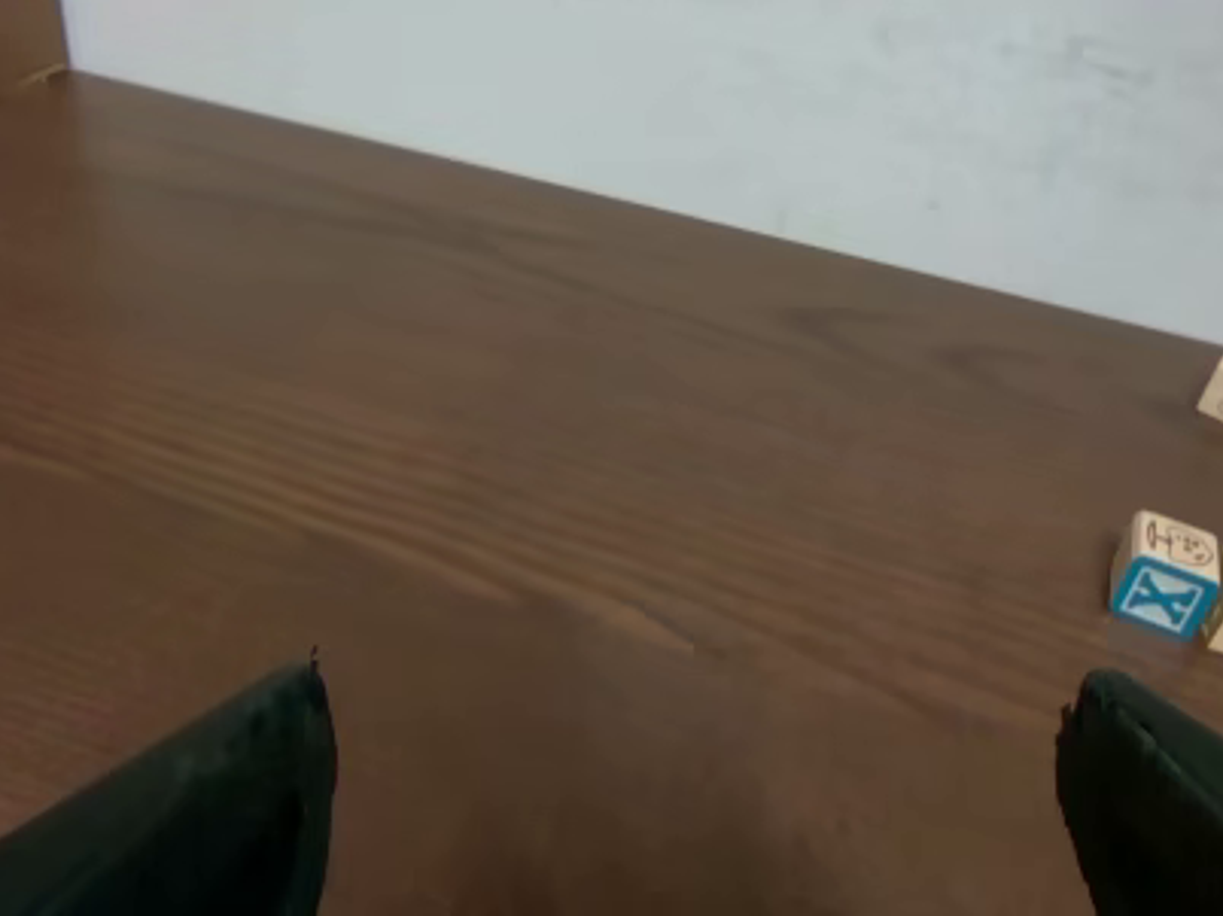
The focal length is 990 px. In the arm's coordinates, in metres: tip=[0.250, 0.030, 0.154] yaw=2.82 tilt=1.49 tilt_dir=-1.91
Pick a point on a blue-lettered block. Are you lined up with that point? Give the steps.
Blue-lettered block: pixel (1163, 564)
Where the gripper would land, going straight down: below the image
Error right in the image ≈ 0.196 m
Error up in the image ≈ 0.206 m
Image right, in the arm's axes = (cos(yaw), sin(yaw)) = (cos(2.82), sin(2.82)) = (-0.949, 0.316)
Image up, in the arm's axes = (-sin(yaw), cos(yaw)) = (-0.316, -0.949)
Move = error right * image right + error up * image up = 0.196 * (-0.949, 0.316) + 0.206 * (-0.316, -0.949) = (-0.251, -0.134) m
Target = tip + move = (0.250, 0.030) + (-0.251, -0.134) = (-0.001, -0.104) m
Length of the move = sqrt((-0.251)^2 + (-0.134)^2) = 0.285 m
Lined up (within 0.02 m)? 0.285 >= 0.02, so no
